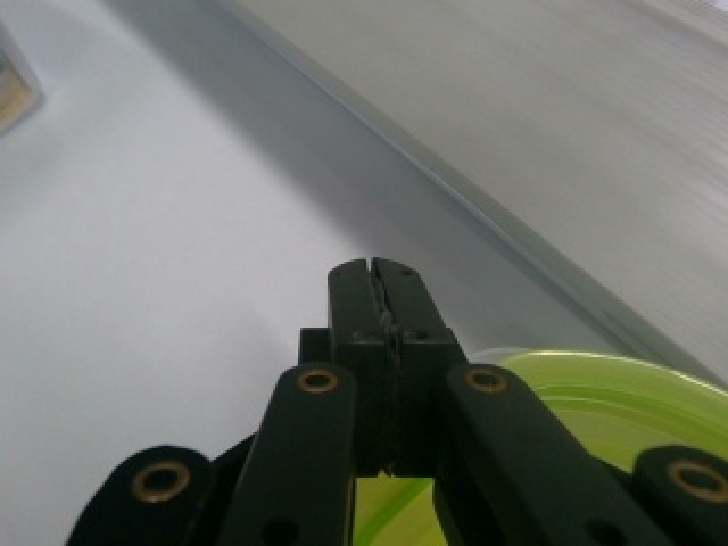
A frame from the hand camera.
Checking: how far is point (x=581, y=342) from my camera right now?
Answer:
approx. 167 mm
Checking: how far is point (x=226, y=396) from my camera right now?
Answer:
approx. 155 mm
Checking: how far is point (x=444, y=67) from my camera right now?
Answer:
approx. 206 mm
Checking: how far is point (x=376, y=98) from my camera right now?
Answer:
approx. 196 mm
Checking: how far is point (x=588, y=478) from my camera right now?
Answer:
approx. 54 mm
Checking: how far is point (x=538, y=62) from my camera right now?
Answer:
approx. 208 mm
